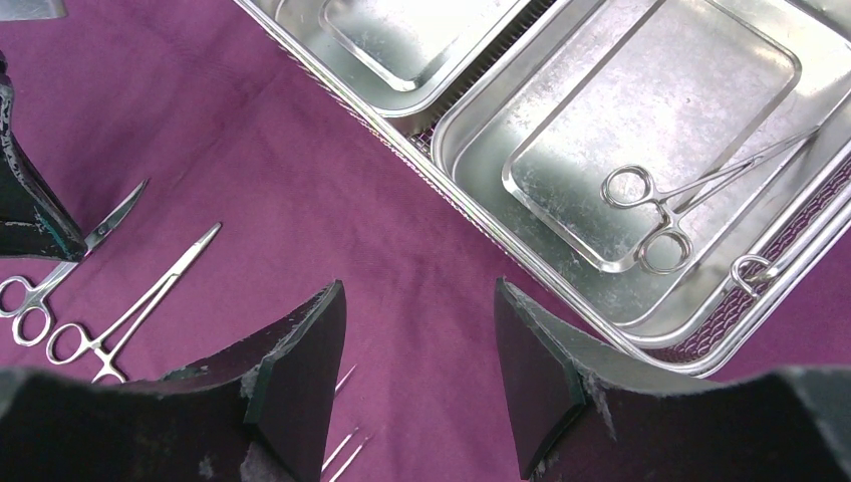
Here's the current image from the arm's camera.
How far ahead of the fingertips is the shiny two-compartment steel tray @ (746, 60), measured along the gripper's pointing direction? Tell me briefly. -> 0.166 meters or so.
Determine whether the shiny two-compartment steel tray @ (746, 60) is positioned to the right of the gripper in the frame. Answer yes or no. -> yes
